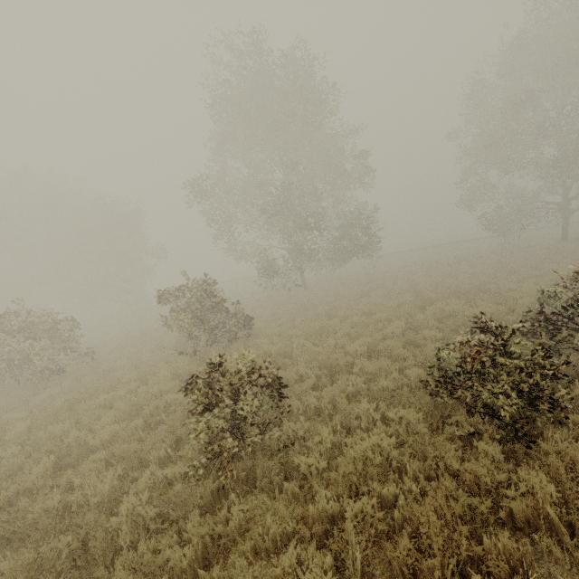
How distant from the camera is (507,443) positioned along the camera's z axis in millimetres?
4816

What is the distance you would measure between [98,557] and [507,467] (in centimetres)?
601

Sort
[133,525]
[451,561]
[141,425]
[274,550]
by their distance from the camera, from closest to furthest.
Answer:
[451,561] → [274,550] → [133,525] → [141,425]

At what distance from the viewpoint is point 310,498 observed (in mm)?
4688

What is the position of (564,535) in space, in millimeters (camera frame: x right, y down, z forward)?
(3149, 2817, 3320)

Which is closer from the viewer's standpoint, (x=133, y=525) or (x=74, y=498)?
(x=133, y=525)

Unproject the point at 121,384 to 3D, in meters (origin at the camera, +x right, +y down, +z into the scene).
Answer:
(-6.05, 3.44, 10.43)

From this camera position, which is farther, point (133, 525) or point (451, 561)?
point (133, 525)

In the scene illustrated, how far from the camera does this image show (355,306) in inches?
605

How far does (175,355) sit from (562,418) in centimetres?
1221

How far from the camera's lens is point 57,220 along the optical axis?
29.0 meters

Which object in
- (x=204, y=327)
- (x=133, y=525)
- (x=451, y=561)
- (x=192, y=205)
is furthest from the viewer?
(x=192, y=205)

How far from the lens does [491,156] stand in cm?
2611

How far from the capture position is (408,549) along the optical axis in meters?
3.39

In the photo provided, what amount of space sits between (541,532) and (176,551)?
15.0 ft

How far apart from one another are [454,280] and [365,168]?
11.4m

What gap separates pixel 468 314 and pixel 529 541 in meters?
8.32

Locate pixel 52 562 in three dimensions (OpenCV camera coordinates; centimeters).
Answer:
(-313, 360, 382)

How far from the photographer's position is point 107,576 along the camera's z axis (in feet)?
12.2

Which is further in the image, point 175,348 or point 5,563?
point 175,348

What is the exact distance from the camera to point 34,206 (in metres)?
29.2

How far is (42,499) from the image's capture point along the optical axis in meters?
5.00
